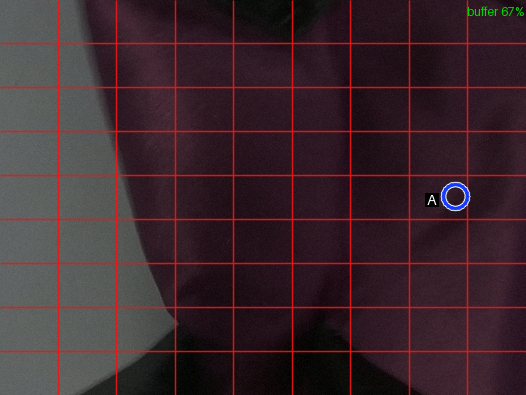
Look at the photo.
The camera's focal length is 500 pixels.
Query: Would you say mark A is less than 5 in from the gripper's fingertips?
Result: Yep
